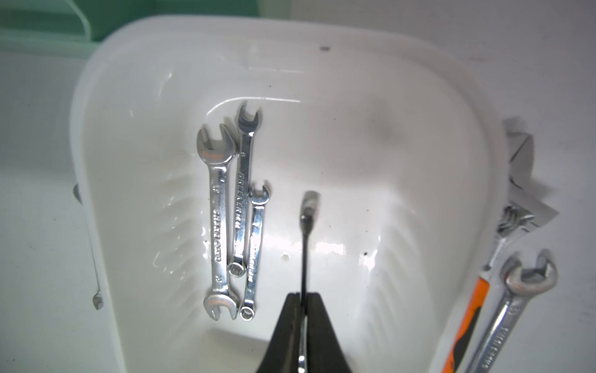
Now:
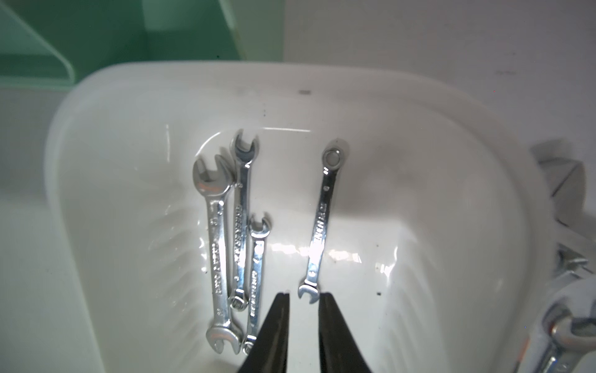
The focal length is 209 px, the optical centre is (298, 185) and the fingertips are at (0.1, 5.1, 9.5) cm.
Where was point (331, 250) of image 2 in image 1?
[326, 216]
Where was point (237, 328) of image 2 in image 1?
[234, 294]
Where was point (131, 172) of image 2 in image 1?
[143, 132]
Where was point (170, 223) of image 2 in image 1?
[173, 190]
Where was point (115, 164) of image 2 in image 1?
[130, 121]
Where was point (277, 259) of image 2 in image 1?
[275, 225]
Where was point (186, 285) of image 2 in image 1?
[186, 253]
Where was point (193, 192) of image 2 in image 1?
[196, 160]
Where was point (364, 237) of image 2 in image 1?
[356, 203]
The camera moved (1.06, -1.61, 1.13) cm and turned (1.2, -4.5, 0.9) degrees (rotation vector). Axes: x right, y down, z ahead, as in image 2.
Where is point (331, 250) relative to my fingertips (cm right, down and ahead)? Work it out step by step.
Same point in image 1: (326, 216)
Lens distortion: small, but non-square pixels can throw off triangulation
Estimated depth ≈ 13.4 cm
Right of the camera ≈ 2.1 cm
Down from the camera ≈ 3.9 cm
Offset = (right, down, depth) - fingertips = (2.1, 3.9, 13.4) - (0.1, 5.1, 9.5) = (2.0, -1.2, 3.9) cm
Would the fingertips close on that exact spot? no
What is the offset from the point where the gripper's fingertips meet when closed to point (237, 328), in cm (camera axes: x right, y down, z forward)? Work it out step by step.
Same point in image 1: (234, 294)
Lens distortion: small, but non-square pixels can throw off triangulation
Estimated depth ≈ 16.9 cm
Right of the camera ≈ -4.9 cm
Down from the camera ≈ 10.7 cm
Offset = (right, down, depth) - fingertips = (-4.9, 10.7, 16.9) - (0.1, 5.1, 9.5) = (-5.0, 5.6, 7.4) cm
Would the fingertips close on that exact spot? no
